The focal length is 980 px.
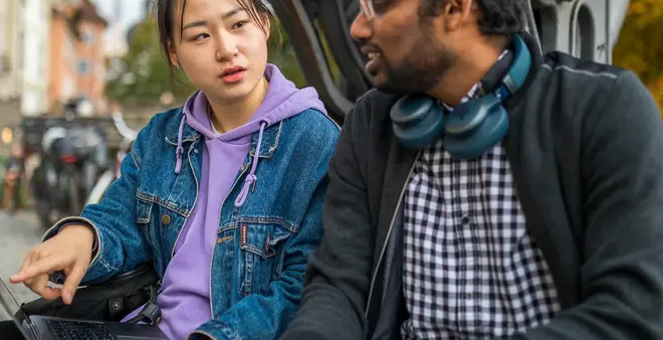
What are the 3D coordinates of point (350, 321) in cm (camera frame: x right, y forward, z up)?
(3, 185, -29)

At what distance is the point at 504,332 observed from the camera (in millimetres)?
1744

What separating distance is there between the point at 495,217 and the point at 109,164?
35.5 ft

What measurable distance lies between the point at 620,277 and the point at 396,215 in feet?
1.48

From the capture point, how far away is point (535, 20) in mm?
3742

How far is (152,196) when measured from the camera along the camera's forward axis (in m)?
2.31

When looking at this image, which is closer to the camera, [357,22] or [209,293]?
[357,22]

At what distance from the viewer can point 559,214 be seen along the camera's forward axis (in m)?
1.68

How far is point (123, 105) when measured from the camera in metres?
56.6

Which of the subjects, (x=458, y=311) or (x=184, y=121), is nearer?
(x=458, y=311)

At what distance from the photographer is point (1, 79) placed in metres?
52.1

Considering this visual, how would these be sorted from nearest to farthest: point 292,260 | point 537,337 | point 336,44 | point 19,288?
point 537,337 < point 292,260 < point 336,44 < point 19,288

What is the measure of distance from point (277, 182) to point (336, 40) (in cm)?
187

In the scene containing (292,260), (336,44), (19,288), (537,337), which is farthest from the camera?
(19,288)

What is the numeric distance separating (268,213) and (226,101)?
1.02 ft

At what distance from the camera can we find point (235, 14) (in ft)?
7.35

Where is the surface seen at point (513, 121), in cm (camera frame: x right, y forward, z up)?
(32, 173, 9)

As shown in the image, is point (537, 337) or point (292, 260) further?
point (292, 260)

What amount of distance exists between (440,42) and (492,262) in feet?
1.32

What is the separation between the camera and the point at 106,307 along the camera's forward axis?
228 cm

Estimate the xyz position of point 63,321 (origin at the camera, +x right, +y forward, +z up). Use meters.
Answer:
(-0.59, 2.13, -0.33)

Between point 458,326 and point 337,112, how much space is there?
2.33 metres

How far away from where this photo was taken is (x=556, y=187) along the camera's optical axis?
169cm
